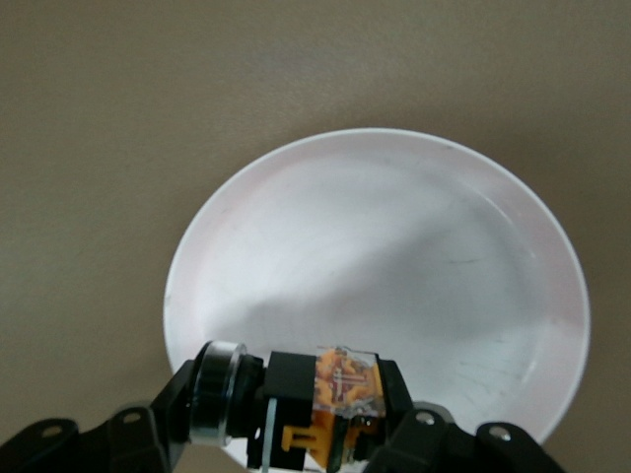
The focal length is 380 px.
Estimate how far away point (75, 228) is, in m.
0.189
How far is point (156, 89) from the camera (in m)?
0.169
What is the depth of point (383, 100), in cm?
16.1
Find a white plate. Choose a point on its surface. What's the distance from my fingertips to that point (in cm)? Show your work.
Where the fingertips would meet: at (292, 377), depth ≈ 16.4 cm
White plate: at (392, 243), depth ≈ 17.5 cm
Ahead = object depth − fingertip depth = 17.5 − 16.4 = 1.1 cm
Right of the fingertips ≈ 4.5 cm
Down from the fingertips ≈ -5.7 cm
Distance = √(ahead² + right² + down²) = √(1.1² + 4.5² + (-5.7)²) = 7.3 cm
